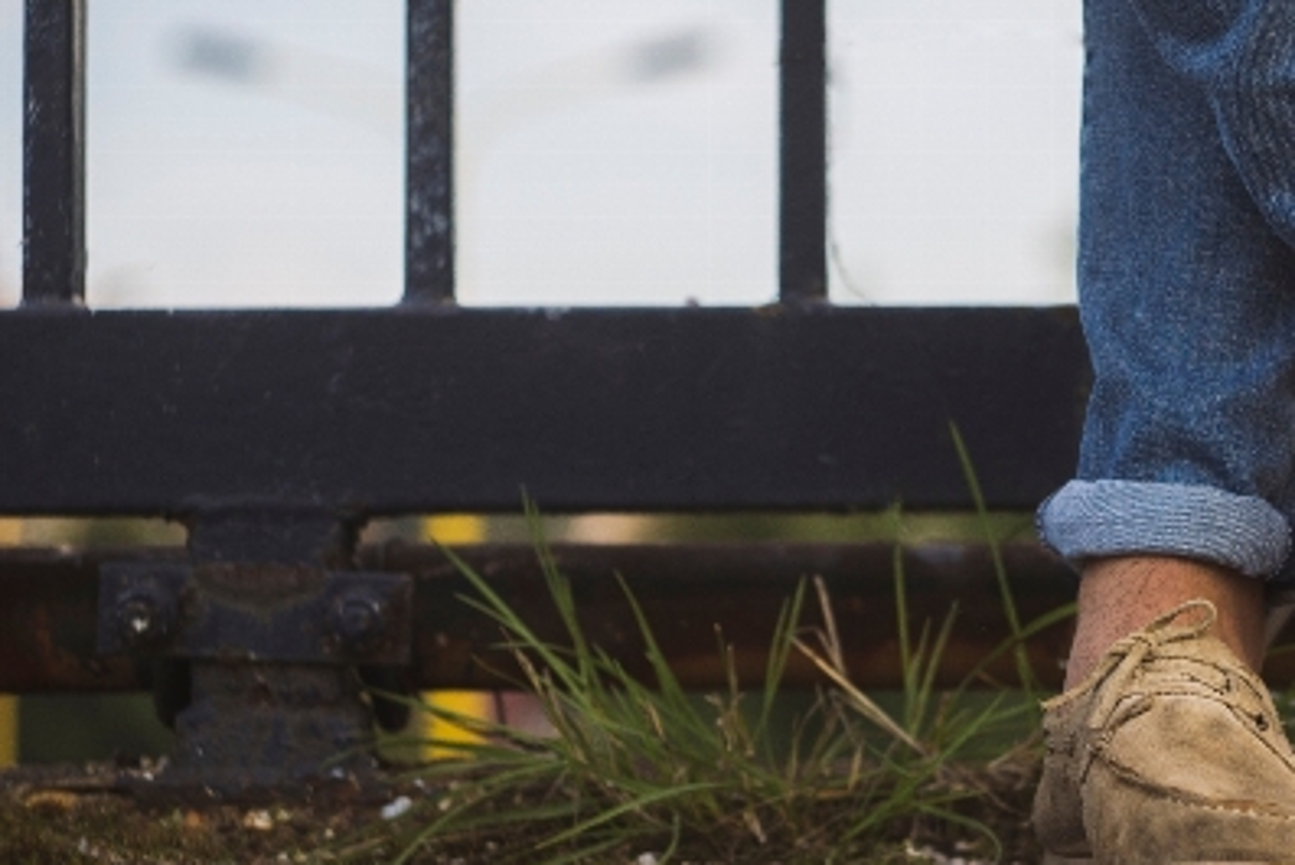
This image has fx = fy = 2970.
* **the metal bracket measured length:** 0.15 m
